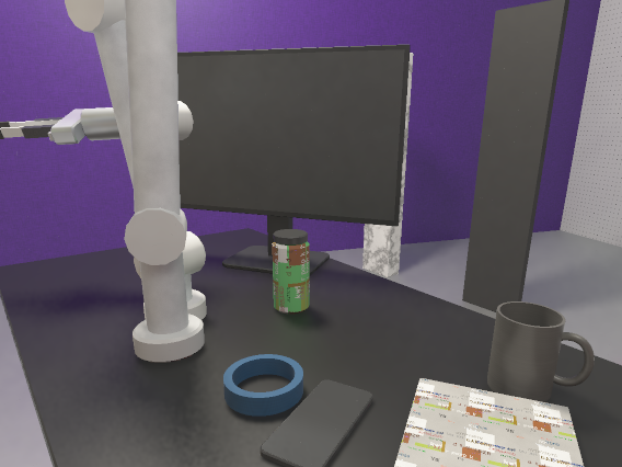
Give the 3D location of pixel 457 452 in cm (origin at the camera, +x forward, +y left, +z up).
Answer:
(40.2, -14.1, -21.1)

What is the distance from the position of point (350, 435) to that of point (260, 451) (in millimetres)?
97

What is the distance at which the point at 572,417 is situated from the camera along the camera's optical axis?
18.72 inches

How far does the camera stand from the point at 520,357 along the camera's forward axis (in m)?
0.491

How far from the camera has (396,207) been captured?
910mm

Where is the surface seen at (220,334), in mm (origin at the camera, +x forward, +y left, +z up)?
(679, 141, -159)

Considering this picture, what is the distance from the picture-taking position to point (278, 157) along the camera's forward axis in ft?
3.208

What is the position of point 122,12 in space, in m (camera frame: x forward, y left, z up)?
(0.635, 0.259, 0.302)

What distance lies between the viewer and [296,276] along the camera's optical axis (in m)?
0.732

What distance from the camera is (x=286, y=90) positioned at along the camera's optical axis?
93.8 cm

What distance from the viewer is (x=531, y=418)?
44.9cm

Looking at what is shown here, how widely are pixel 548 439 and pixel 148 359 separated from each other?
49.5 centimetres

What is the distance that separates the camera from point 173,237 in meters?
0.567

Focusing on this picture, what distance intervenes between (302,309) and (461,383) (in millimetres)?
301

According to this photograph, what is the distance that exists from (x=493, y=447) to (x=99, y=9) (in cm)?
71.3

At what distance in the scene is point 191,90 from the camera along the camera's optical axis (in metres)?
1.016
